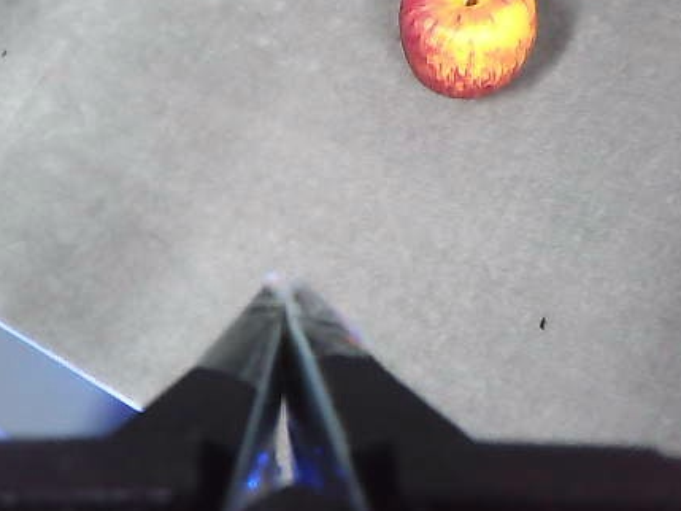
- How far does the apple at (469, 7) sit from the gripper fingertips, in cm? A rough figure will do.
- 26 centimetres.
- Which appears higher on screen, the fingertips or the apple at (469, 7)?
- The apple at (469, 7).
